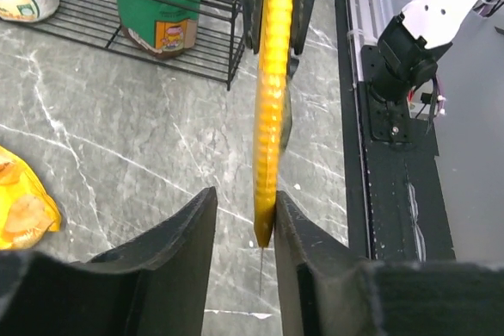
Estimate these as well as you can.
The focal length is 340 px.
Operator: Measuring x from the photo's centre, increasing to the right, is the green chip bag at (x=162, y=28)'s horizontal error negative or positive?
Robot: Negative.
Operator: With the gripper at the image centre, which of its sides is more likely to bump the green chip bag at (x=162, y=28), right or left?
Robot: Left.
